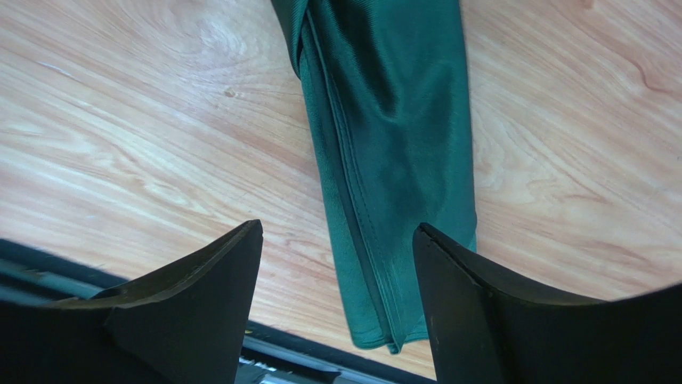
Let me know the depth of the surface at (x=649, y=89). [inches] 7.0 inches
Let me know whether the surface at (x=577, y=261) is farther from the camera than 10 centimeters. yes
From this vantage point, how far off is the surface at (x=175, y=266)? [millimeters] 97 millimeters
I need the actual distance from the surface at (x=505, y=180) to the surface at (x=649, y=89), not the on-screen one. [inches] 3.3 inches
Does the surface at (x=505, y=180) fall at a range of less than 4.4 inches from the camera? no
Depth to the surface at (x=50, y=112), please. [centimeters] 17.6 centimeters
